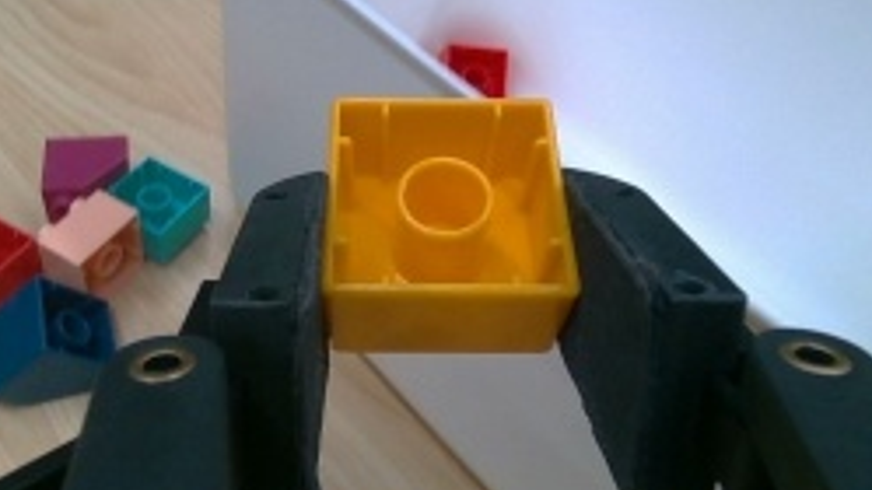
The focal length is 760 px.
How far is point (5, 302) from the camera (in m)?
0.27
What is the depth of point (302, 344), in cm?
7.3
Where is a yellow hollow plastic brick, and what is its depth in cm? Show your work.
Location: (450, 264)
Edge pixels: (451, 99), (451, 351)
Size in pixels = 351 - 99 = 252 px
Real size: about 3.4 cm
Distance = focal length * real size / size in pixels = 760 * 3.4 / 252 = 10.3 cm
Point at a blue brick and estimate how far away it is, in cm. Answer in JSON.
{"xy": [155, 187], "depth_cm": 30.6}
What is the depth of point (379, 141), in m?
0.11
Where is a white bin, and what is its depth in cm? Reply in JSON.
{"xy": [870, 134], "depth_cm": 27.8}
